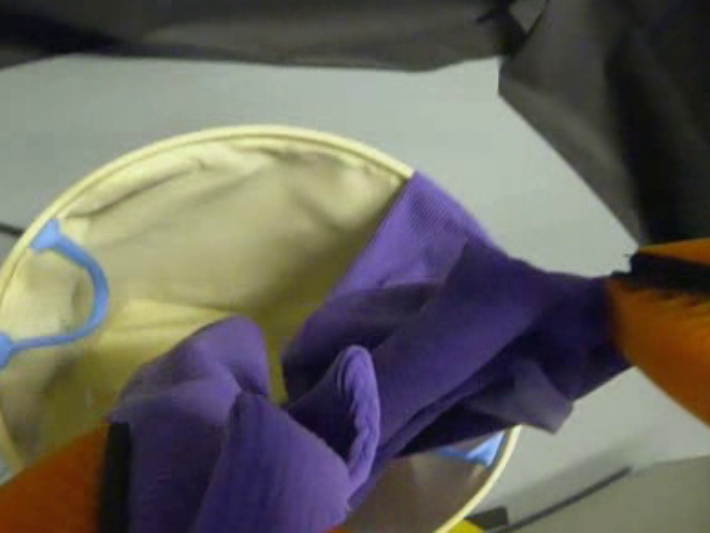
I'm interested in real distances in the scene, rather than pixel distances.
Pixel (4, 37) lies at a distance from pixel (93, 484) of about 79.5 cm.
Measured from the camera, the farther of pixel (608, 240) and pixel (93, 484) is pixel (608, 240).
The depth of pixel (475, 121) is 107.7 cm.
From pixel (66, 488) to pixel (608, 240) it is 118.1 cm.
Between pixel (475, 121) and pixel (19, 50), the distance is 82.2 cm.
Seen from the camera, pixel (19, 50) lies at a depth of 69.3 cm.
Between pixel (469, 163) and pixel (66, 488), the object deeper in the scene is pixel (469, 163).
